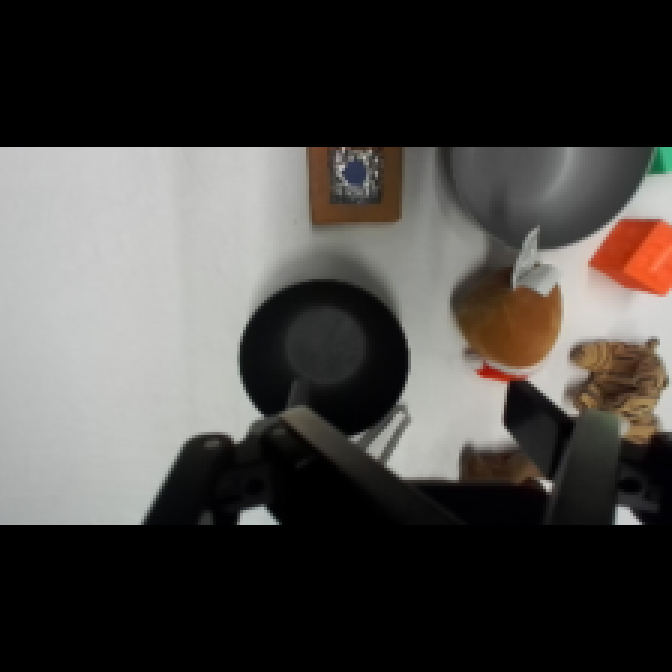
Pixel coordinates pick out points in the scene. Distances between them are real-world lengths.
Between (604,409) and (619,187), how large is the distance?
0.228m

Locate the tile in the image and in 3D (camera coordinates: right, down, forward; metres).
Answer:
(355, 184), at (0.018, -0.156, 0.361)

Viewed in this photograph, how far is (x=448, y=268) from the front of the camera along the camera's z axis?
1.321 ft

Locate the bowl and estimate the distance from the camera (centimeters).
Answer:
(325,355), 43.1 centimeters

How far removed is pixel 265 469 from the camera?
10.1 cm

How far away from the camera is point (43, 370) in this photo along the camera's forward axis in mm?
443

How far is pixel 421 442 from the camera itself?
0.469 meters

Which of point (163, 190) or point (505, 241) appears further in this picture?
point (163, 190)

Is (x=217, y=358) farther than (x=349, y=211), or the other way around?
(x=217, y=358)

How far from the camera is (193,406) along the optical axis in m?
0.457

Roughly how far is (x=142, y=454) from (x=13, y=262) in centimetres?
27.0

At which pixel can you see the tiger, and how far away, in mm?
(616, 373), 404 mm

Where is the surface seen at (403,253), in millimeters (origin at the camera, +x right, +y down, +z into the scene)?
(72, -96, 399)

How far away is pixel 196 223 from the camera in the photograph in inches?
15.39

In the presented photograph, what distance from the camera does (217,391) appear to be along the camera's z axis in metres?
0.450

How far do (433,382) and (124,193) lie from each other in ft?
1.328

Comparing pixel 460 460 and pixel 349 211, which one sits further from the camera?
pixel 460 460

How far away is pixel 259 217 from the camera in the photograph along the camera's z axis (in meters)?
0.389

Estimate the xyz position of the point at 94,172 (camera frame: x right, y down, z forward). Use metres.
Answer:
(-0.252, -0.175, 0.377)

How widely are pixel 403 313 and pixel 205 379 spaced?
252 millimetres

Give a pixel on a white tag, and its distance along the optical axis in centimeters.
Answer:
(532, 274), 32.2 centimeters
